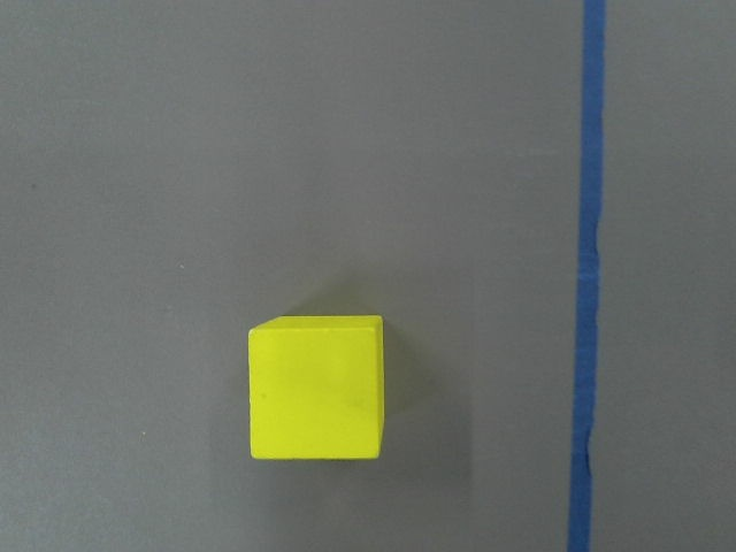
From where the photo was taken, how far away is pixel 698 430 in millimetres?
246

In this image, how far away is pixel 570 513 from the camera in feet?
0.82

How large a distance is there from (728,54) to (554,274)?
0.13 m

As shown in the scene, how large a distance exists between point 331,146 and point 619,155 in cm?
13.3

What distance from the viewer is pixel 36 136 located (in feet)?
0.86

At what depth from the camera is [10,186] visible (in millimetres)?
264

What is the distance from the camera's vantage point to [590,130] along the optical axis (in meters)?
0.24

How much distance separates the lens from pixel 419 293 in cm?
25.2

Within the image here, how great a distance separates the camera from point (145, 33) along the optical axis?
0.26 m

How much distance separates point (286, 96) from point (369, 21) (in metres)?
0.05

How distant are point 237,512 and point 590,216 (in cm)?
22.0

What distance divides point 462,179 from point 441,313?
0.06 meters

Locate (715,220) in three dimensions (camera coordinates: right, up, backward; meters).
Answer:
(0.159, 0.027, -0.243)

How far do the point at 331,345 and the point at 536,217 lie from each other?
116mm

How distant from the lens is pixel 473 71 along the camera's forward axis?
0.812 ft

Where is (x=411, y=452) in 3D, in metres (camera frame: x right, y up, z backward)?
(0.021, -0.083, -0.255)

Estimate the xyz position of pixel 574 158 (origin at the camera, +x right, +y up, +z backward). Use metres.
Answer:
(0.095, 0.055, -0.246)

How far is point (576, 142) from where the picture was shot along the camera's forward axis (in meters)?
0.25
